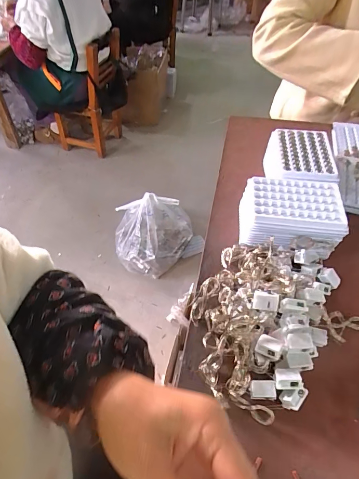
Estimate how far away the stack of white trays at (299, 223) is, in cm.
48.2
